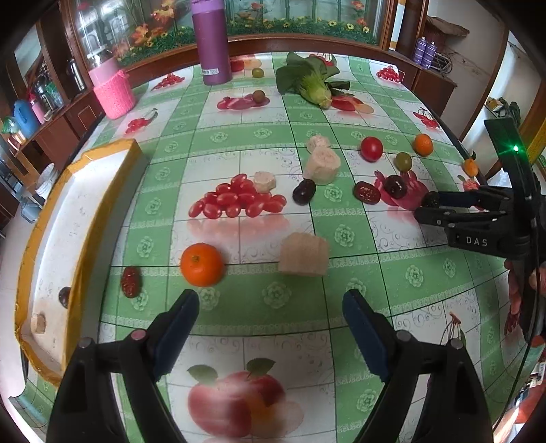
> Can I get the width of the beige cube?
1.4 inches
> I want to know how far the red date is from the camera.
6.0 inches
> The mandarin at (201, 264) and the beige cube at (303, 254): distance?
2.9 inches
